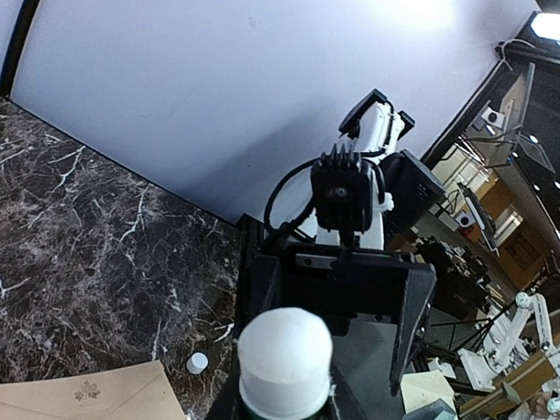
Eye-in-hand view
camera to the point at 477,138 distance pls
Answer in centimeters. The point at 477,138 sits about 66.0 centimeters away.
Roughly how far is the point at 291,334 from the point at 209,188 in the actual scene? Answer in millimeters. roughly 701 millimeters
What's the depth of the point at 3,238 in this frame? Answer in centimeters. The camera is 31.8 centimeters from the point at 3,238.
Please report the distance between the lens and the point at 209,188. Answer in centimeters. About 73.6 centimeters.
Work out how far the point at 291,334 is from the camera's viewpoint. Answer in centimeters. Around 6.1 centimeters.
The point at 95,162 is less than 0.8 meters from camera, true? yes
